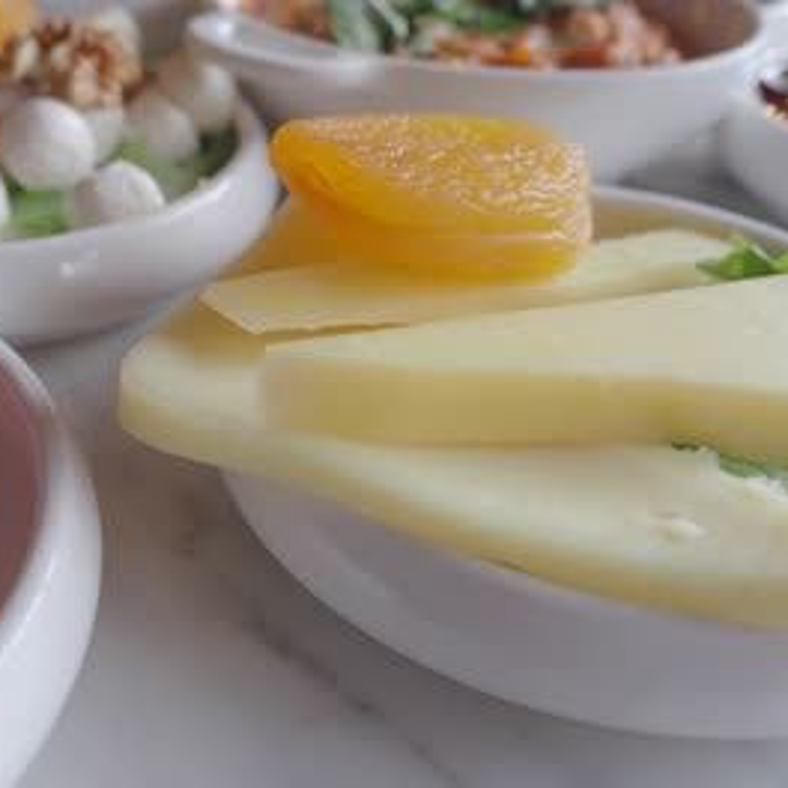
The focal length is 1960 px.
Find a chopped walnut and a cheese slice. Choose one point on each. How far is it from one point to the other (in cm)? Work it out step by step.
Chopped walnut: at (70, 64), depth ≈ 35.2 cm
Cheese slice: at (452, 296), depth ≈ 27.0 cm
Gap across the image ≈ 7.6 cm
Depth gap = 35.2 - 27.0 = 8.2 cm
Distance = √(gap across the image² + depth gap²) = √(7.6² + 8.2²) = 11.2 cm
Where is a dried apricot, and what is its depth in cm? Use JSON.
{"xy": [443, 189], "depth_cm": 27.2}
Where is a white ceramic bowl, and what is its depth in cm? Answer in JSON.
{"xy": [34, 264], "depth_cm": 31.7}
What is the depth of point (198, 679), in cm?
26.2
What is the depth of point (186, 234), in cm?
33.1
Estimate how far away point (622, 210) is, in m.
0.312
